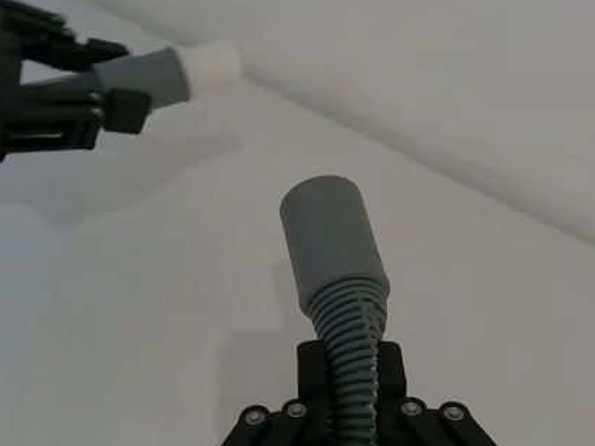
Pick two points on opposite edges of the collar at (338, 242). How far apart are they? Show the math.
True size ~ 2.8 cm
Endpoints: (290, 254), (373, 235)
Size in the image = sqrt((373 - 290)**2 + (254 - 235)**2) = 85 px
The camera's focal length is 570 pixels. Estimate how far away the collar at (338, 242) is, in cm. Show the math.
Depth = focal length * true size / size in the image = 570 * 2.8 / 85 = 18.8 cm
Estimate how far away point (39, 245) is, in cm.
29.5
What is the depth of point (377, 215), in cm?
33.5
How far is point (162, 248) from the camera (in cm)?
30.2
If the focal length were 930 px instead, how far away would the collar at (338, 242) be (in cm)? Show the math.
Depth = focal length * true size / size in the image = 930 * 2.8 / 85 = 30.6 cm
